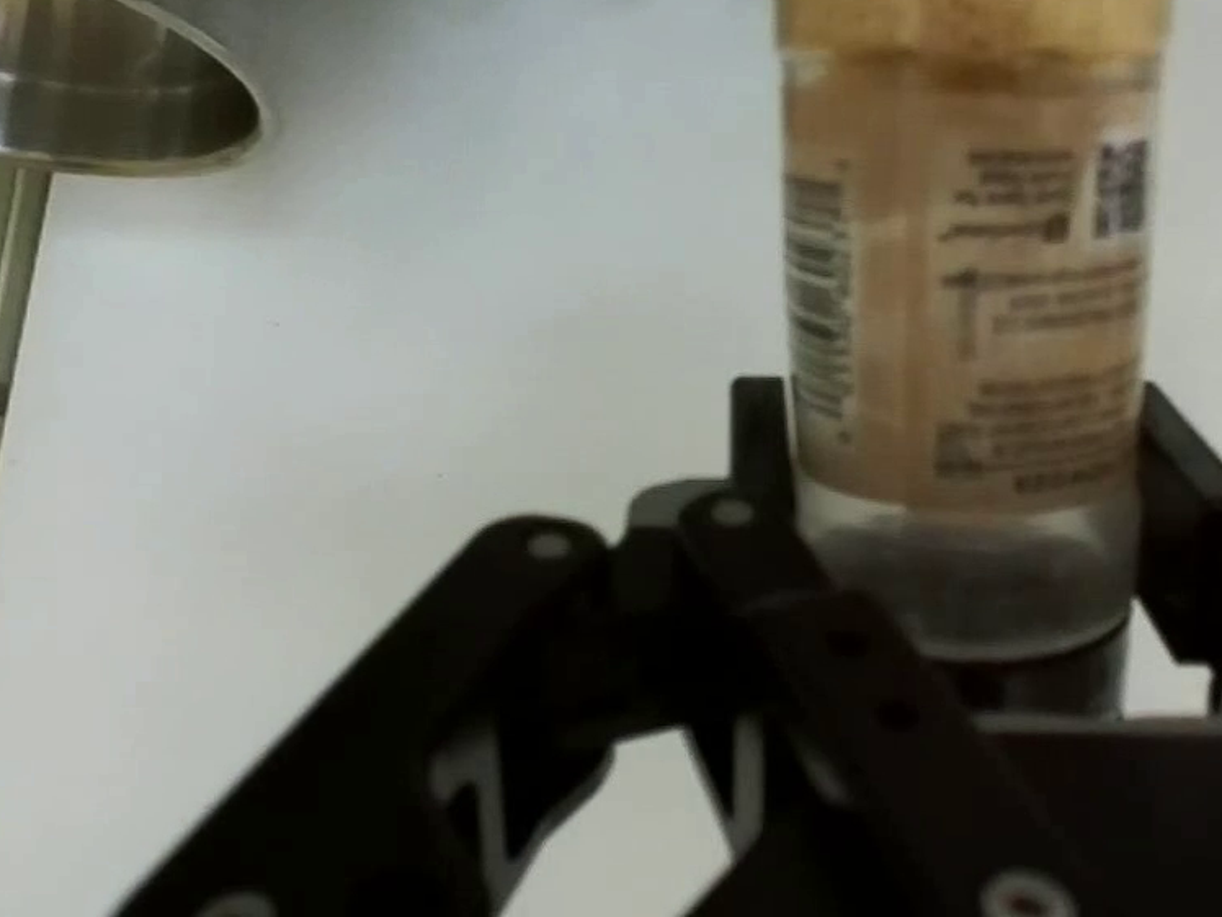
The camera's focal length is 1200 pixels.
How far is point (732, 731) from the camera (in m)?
0.11
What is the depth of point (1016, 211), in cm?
12.1
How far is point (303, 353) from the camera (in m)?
0.51
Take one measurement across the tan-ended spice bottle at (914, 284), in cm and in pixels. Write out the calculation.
True size ≈ 3.9 cm
Endpoints: (786, 284), (1144, 284)
Size in pixels = 1144 - 786 = 358 px
